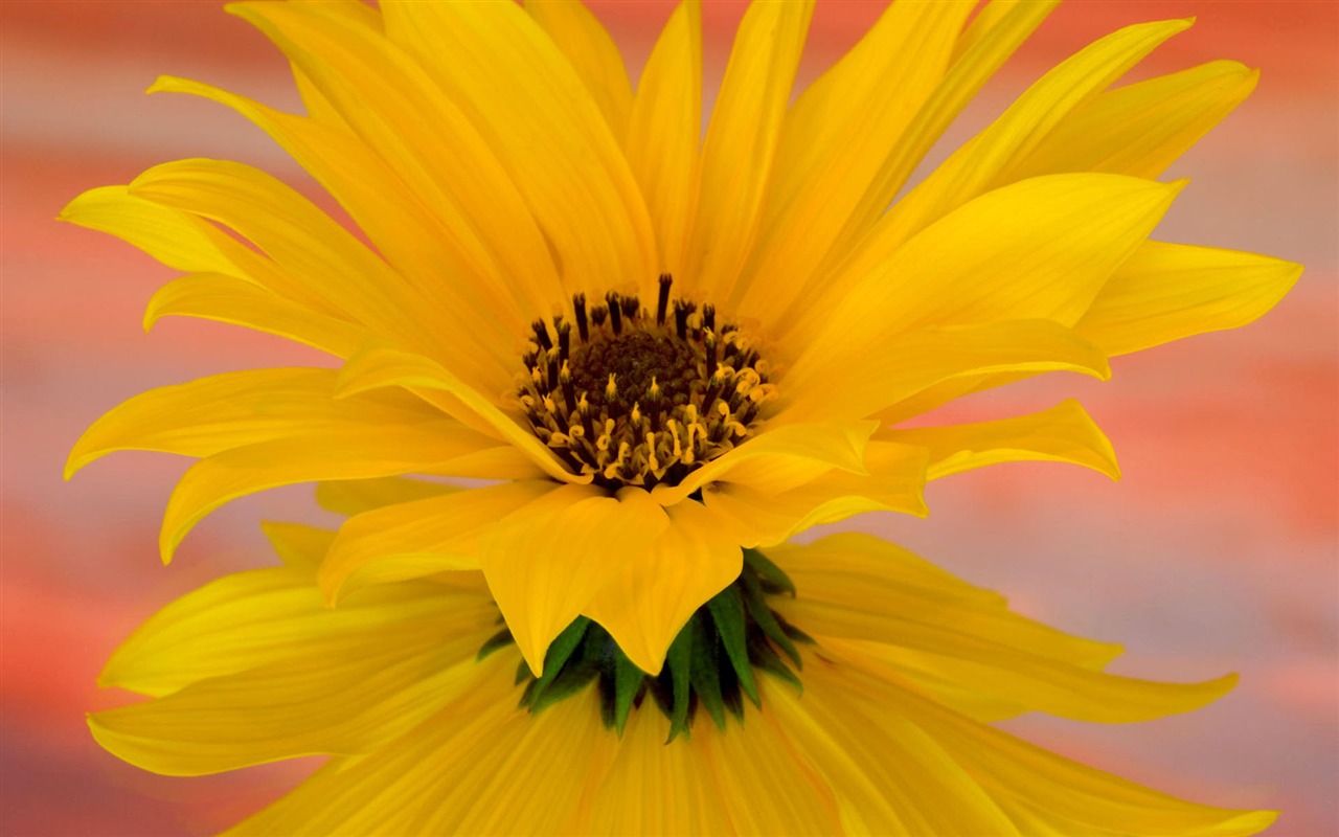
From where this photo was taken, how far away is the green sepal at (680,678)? 13.6 cm.
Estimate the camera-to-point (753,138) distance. 15.0 cm.
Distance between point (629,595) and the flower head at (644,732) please 1.8 cm.
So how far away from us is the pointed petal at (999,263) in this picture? 13.2 cm.
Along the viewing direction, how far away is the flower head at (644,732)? 13.7 cm.
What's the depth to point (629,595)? 12.2 cm.
